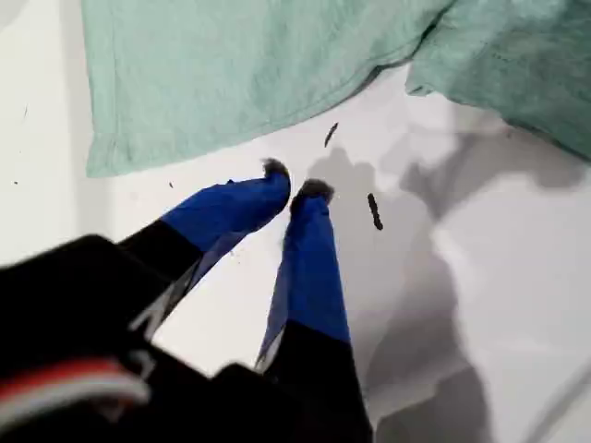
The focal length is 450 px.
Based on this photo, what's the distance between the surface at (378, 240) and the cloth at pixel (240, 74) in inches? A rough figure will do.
4 inches
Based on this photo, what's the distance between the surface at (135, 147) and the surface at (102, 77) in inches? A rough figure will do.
2 inches
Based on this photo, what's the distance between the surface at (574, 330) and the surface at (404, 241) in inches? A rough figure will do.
3 inches
